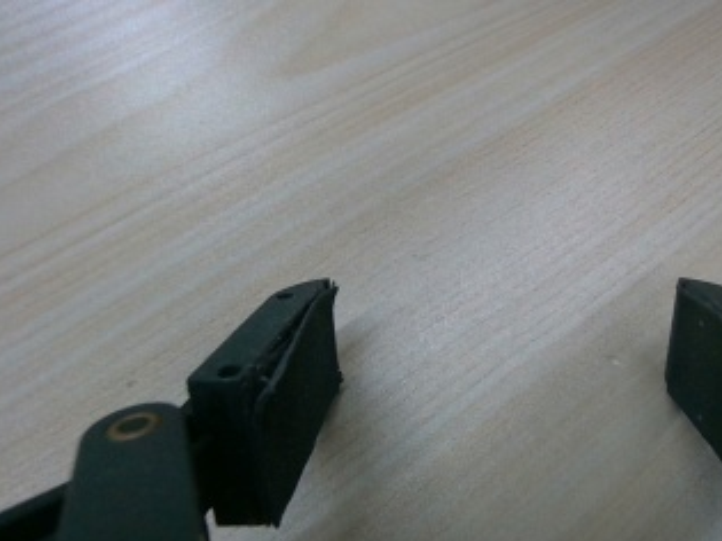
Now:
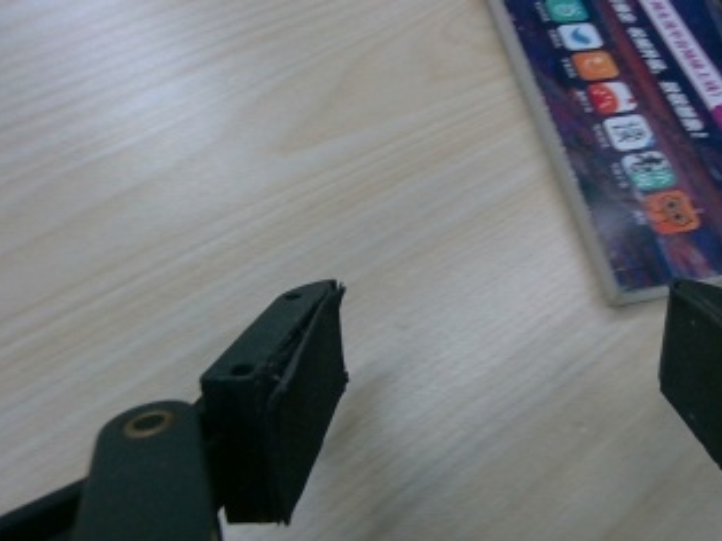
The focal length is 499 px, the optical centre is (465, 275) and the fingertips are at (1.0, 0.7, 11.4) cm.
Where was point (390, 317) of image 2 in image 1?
[407, 247]
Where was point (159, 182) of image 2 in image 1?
[157, 110]
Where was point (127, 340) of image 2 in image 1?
[132, 274]
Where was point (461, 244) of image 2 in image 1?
[482, 169]
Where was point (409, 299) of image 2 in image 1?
[426, 228]
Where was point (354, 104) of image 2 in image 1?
[362, 23]
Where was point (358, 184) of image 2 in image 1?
[369, 108]
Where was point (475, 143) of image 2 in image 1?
[494, 62]
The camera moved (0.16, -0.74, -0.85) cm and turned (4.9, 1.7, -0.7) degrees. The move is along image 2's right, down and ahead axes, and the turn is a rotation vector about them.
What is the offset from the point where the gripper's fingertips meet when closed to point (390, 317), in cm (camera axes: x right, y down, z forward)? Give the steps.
Same point in image 1: (407, 247)
Lens distortion: small
With the camera's turn undone = (407, 247) rotated by (-4.9, -1.7, 0.7) degrees = (392, 289)
Disparity in y = 289 - 317 = -28 px
Pixels from centre = 289 - 275 = 14 px
Depth = (focal length * move down - pixels from centre * move ahead) / disparity = (499 * (-0.74) - 14 * (-0.85)) / (-28) = (-369.26 - (-11.9)) / (-28) = -357.36 / (-28) = 12.8 cm
Right of the camera = (x - centre x) * depth / focal length = (390 - 465) * 12.8 / 499 = -1.9 cm
Down from the camera = (y - centre y) * depth / focal length = (317 - 275) * 12.8 / 499 = 1.1 cm
From the fingertips = (right, down, depth) - fingertips = (-1.9, 1.1, 12.8) - (1.0, 0.7, 11.4) = (-2.9, 0.4, 1.4) cm
Is that point where the fingertips would close? maybe
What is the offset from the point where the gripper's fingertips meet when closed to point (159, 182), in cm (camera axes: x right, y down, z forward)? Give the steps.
Same point in image 1: (157, 110)
Lens distortion: small
With the camera's turn undone = (157, 110) rotated by (-4.9, -1.7, 0.7) degrees = (146, 150)
Disparity in y = 150 - 182 = -32 px
Pixels from centre = 150 - 275 = -125 px
Depth = (focal length * move down - pixels from centre * move ahead) / disparity = (499 * (-0.74) - (-125) * (-0.85)) / (-32) = (-369.26 - 106.25) / (-32) = -475.51 / (-32) = 14.9 cm
Right of the camera = (x - centre x) * depth / focal length = (159 - 465) * 14.9 / 499 = -9.1 cm
Down from the camera = (y - centre y) * depth / focal length = (182 - 275) * 14.9 / 499 = -2.8 cm
From the fingertips = (right, down, depth) - fingertips = (-9.1, -2.8, 14.9) - (1.0, 0.7, 11.4) = (-10.1, -3.5, 3.5) cm
Is that point where the fingertips would close? no
